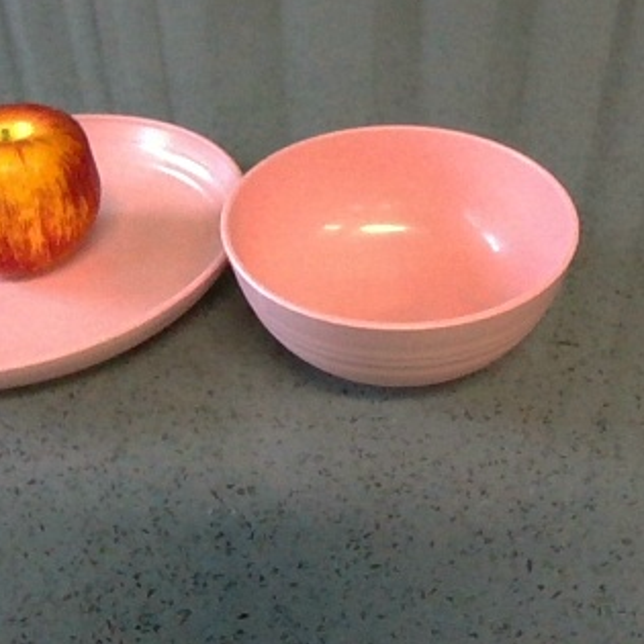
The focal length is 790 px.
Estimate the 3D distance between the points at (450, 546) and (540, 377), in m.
0.085
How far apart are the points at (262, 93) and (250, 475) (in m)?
0.300
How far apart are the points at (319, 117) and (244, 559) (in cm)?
30.0
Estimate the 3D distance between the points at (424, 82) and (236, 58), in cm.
13.7
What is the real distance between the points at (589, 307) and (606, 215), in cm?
7.6
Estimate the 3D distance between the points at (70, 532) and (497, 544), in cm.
13.6
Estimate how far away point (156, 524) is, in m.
0.256
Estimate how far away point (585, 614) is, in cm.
23.2
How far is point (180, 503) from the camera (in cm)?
26.4
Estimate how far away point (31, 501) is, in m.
0.264
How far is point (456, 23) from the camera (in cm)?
62.8
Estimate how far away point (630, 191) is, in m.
0.423
